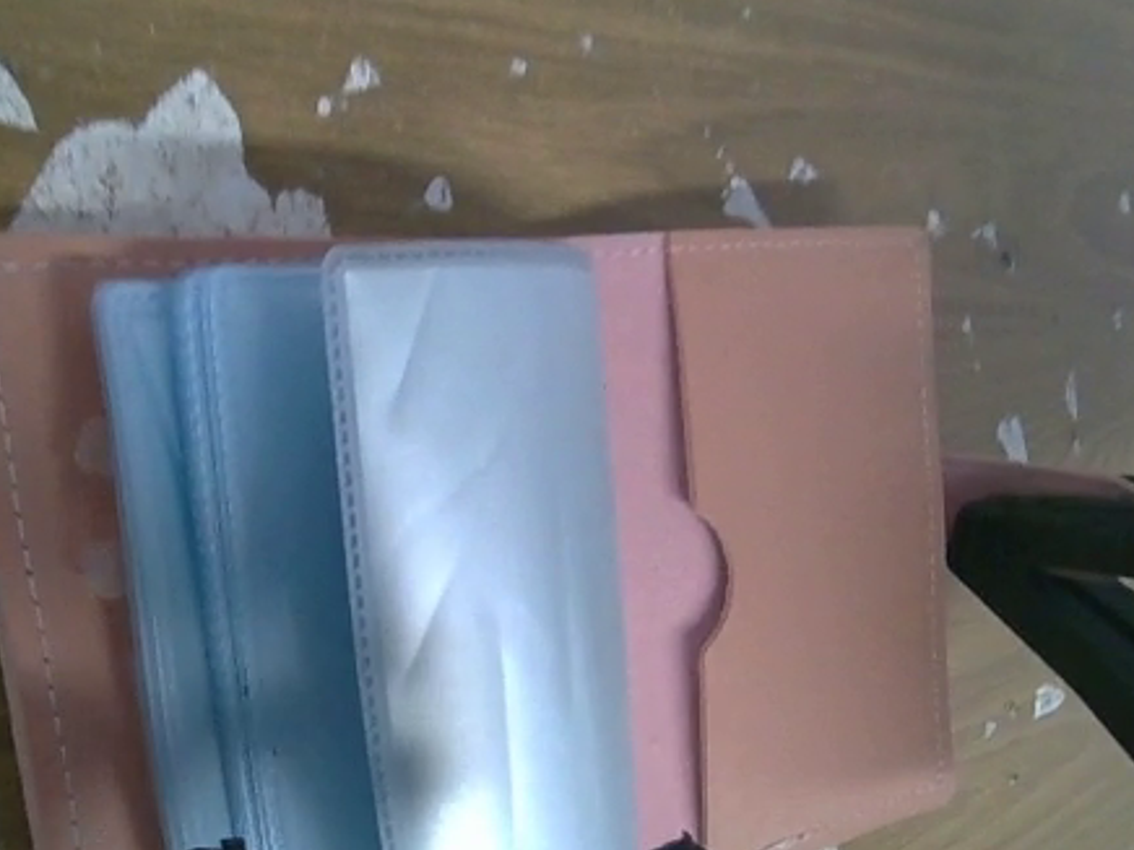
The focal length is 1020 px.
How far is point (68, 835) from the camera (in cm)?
11.1
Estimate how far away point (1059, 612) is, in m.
0.187
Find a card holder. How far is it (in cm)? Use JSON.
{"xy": [414, 752], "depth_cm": 10.6}
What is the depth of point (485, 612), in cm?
11.0
